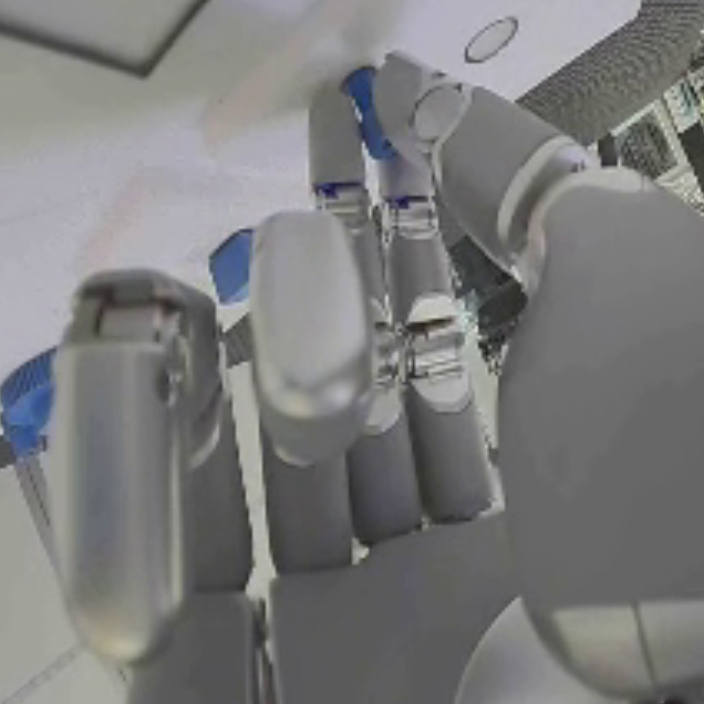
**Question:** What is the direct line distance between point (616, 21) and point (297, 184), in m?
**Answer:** 0.181 m

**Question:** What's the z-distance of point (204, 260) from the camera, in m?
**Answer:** 0.188 m

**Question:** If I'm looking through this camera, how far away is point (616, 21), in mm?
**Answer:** 179 mm

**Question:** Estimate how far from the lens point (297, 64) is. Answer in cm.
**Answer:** 10.8 cm

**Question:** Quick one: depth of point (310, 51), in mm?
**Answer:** 105 mm

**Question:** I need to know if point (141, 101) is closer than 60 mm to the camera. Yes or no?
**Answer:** no

